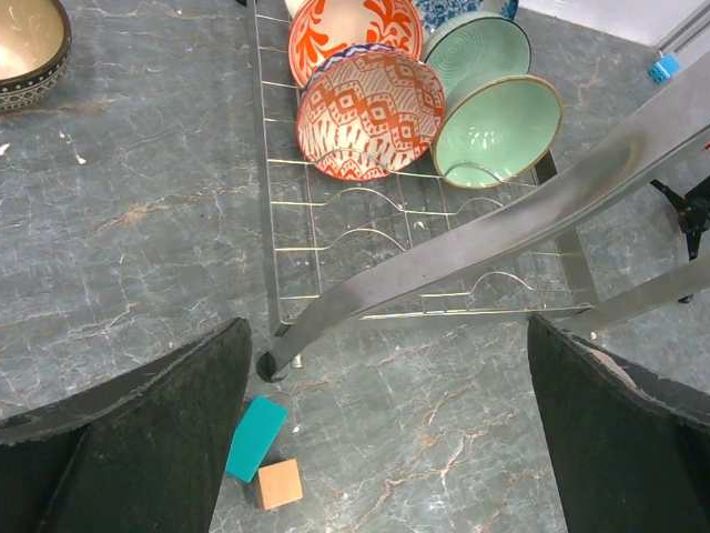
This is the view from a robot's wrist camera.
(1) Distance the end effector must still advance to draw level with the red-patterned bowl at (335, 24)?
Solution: 33.4 centimeters
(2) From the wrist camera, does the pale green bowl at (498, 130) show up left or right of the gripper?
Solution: right
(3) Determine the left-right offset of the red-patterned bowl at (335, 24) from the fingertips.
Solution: 4.5 centimeters to the left
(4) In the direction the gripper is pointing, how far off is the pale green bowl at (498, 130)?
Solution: 29.3 centimeters
